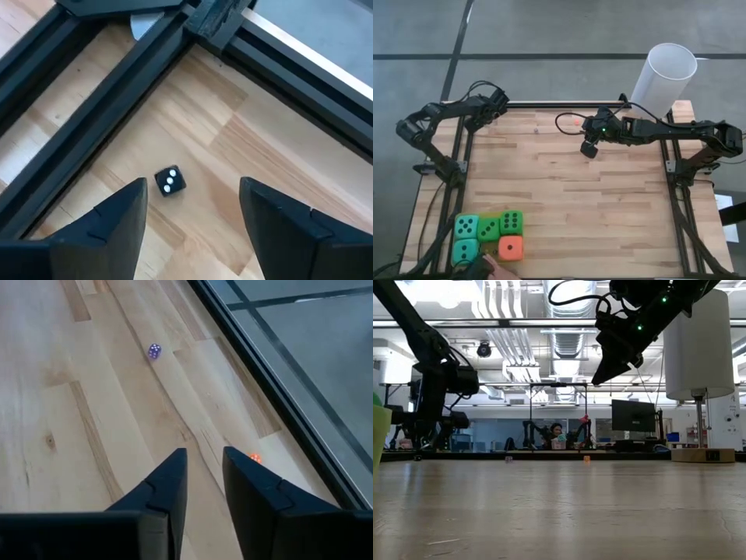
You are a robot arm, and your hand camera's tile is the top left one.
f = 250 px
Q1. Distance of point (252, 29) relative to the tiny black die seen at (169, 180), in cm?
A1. approximately 9.6 centimetres

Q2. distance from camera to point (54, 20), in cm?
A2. approximately 14.3 centimetres

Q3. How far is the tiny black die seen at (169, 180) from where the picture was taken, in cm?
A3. approximately 13.0 centimetres

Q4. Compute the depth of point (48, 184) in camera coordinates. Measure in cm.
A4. approximately 12.3 centimetres

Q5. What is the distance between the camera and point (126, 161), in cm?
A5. approximately 14.6 centimetres

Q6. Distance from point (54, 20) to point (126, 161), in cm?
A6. approximately 9.3 centimetres

